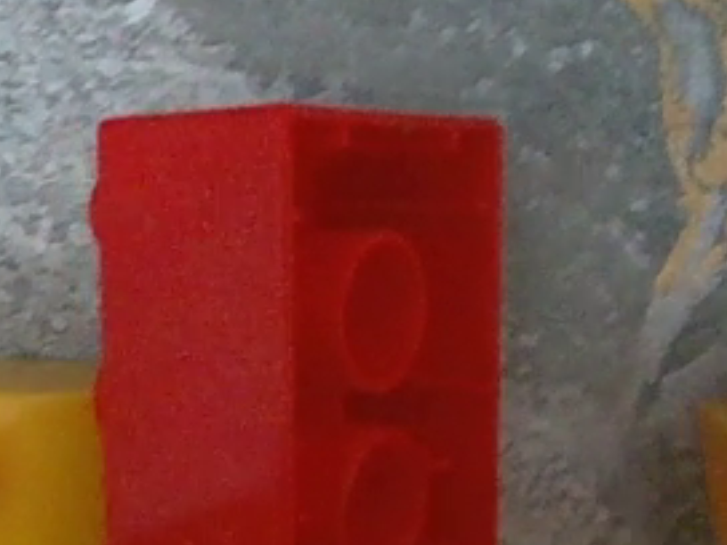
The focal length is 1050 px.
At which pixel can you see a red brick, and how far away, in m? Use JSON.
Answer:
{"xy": [306, 490], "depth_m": 0.075}

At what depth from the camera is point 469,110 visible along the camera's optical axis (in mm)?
105

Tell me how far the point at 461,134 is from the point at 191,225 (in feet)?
0.078

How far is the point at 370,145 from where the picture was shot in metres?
0.079

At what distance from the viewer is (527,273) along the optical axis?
10.6cm

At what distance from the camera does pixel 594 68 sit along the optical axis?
10.4cm

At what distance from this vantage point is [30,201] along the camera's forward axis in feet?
0.352

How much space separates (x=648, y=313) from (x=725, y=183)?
0.014m

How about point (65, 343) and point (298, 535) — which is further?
point (65, 343)

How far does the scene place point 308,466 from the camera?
0.074 metres

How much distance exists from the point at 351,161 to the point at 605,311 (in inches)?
1.55

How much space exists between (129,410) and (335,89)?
0.139 ft

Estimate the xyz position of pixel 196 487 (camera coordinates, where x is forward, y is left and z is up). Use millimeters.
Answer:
(76, 12, -16)

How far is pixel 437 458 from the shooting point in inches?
3.49

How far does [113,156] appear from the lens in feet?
0.254

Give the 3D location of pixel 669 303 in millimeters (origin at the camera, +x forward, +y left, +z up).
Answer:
(106, -29, -3)
